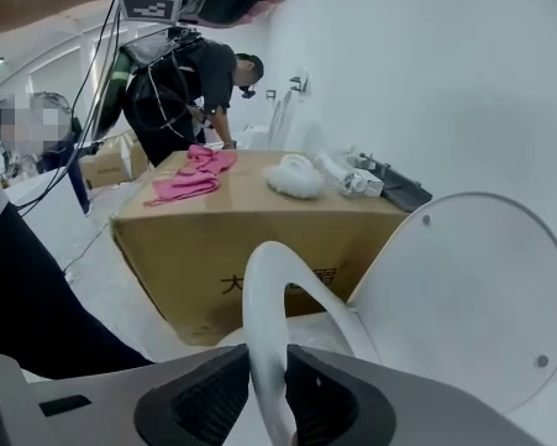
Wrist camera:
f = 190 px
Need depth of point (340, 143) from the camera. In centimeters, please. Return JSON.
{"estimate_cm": 96.9}
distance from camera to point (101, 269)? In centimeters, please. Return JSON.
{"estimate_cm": 94.0}
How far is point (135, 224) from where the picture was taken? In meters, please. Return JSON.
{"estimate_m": 0.320}
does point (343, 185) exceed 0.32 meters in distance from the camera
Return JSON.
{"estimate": true}
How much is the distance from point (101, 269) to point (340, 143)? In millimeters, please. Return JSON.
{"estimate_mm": 1691}
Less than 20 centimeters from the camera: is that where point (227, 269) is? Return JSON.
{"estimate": false}
